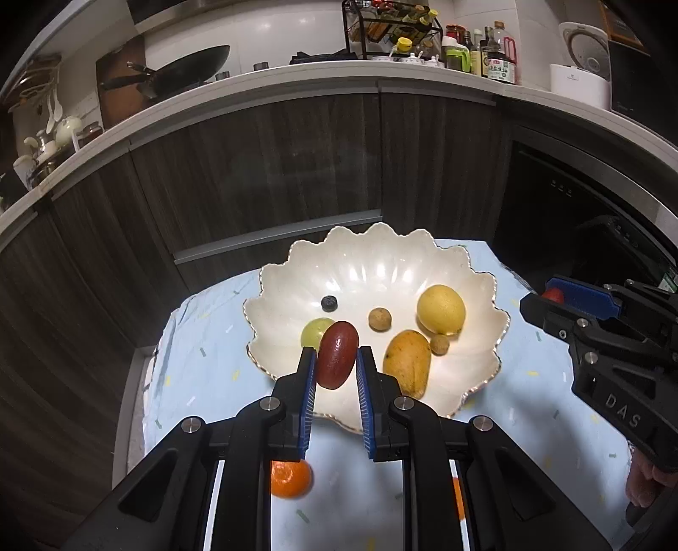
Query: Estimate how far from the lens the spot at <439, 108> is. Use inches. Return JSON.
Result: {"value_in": 19.3}
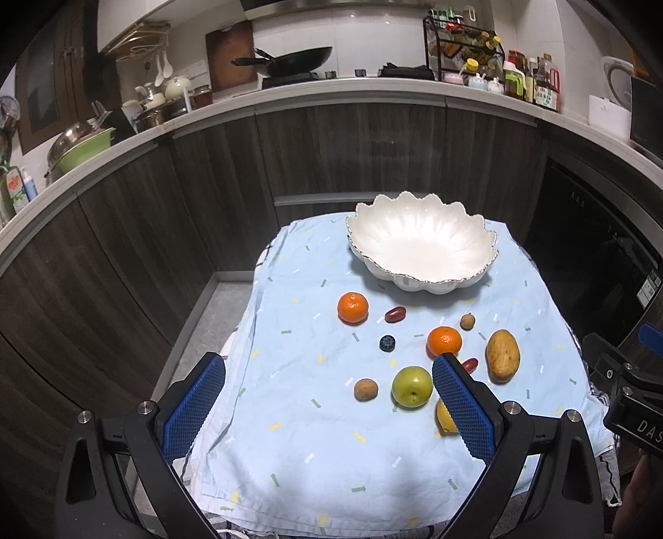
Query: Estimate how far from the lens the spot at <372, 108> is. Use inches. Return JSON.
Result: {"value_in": 24.1}
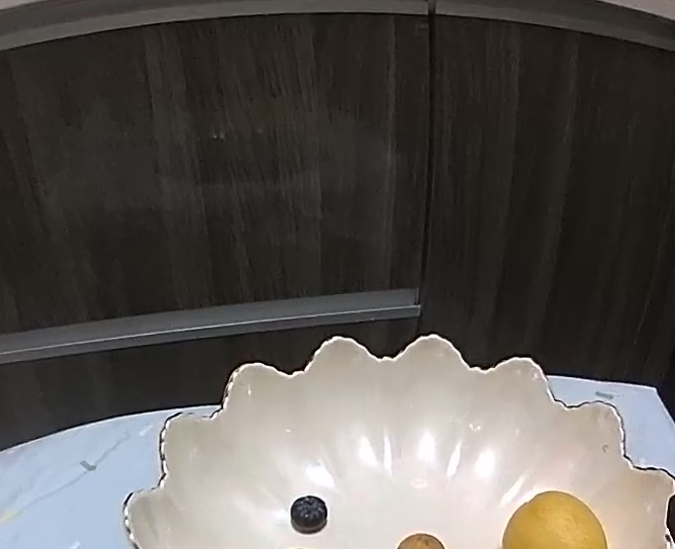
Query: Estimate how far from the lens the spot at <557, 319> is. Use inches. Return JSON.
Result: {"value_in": 30.9}
